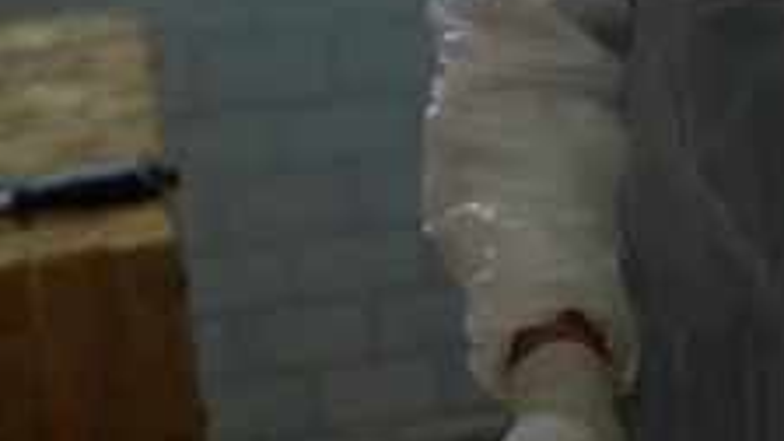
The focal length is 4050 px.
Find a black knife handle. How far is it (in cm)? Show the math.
Position in the image: (96, 187)
Opposite edges: (15, 197), (180, 176)
Span in the image = √((180 − 15)² + (197 − 176)²) = 166 px
True span ≈ 12.8 cm
Distance from the camera = focal length × true span ÷ span in the image = 4050 × 12.8 ÷ 166 = 312.3 cm
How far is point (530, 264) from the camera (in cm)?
247.2
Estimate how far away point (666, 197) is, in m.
2.567
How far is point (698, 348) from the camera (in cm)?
256.3
